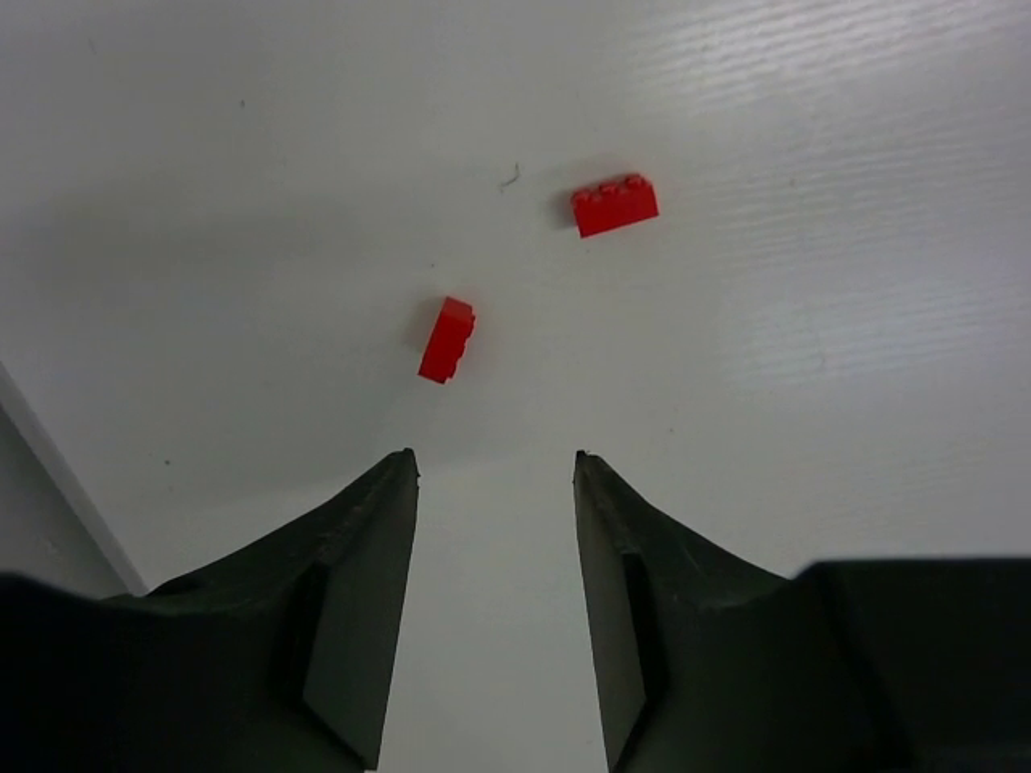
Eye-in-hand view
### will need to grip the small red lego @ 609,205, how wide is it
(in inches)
0.5 inches.

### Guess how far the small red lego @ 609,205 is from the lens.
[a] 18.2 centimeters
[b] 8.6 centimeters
a

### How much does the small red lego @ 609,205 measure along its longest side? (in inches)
0.9 inches.

